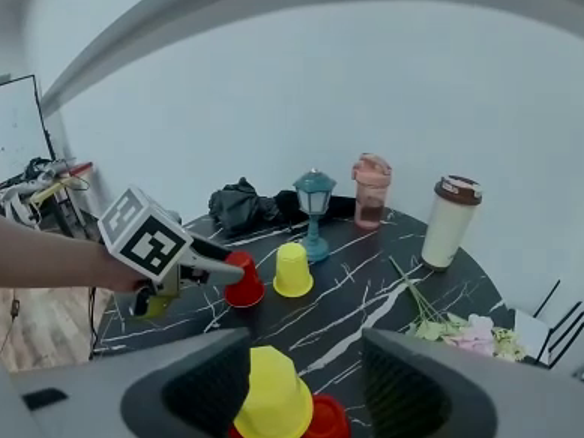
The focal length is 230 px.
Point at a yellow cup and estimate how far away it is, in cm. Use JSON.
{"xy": [295, 279], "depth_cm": 38.3}
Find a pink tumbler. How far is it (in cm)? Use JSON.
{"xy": [371, 173], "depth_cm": 52.4}
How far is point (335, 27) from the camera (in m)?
0.522
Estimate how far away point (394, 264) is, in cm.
46.1
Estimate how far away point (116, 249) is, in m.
0.182
